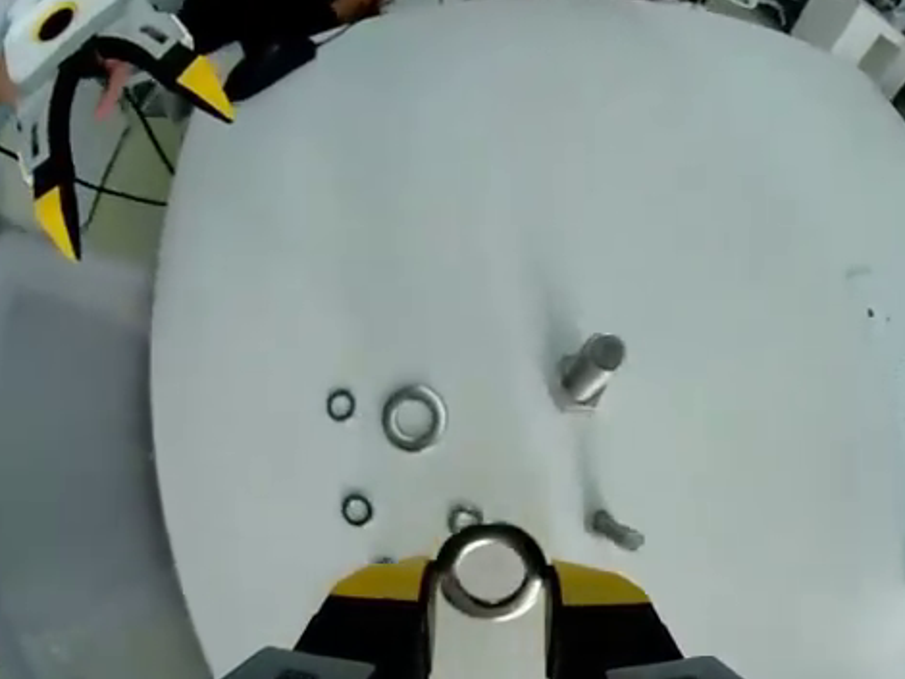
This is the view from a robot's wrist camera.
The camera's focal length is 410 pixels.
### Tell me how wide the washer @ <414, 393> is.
3.5cm wide.

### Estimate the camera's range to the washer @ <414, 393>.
22.9cm, roughly.

